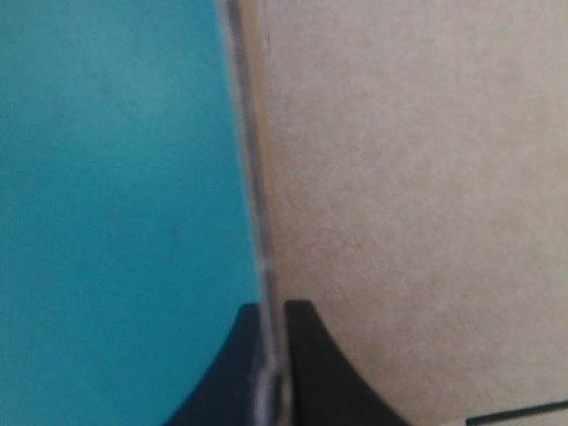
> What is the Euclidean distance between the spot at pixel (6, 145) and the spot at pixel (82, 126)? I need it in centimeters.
About 5.4 centimeters apart.
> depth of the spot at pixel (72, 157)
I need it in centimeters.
Approximately 30.0 centimeters.
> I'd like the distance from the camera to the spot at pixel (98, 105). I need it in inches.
Estimated at 11.3 inches.
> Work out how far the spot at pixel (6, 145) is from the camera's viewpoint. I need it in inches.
The depth is 12.3 inches.
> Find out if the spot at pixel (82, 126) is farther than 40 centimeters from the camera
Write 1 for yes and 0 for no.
0
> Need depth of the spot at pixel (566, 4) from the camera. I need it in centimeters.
About 20.2 centimeters from the camera.
